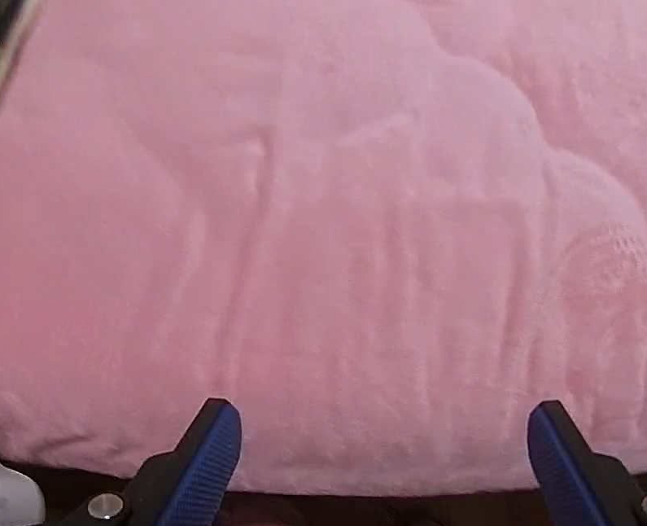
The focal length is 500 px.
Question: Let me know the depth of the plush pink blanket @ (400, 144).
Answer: 60.2 cm.

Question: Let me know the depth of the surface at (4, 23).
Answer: 62.2 cm.

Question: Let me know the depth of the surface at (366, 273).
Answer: 54.4 cm.

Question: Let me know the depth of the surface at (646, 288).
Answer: 52.7 cm.

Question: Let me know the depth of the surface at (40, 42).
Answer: 67.9 cm.

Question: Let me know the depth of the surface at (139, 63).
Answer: 65.8 cm.

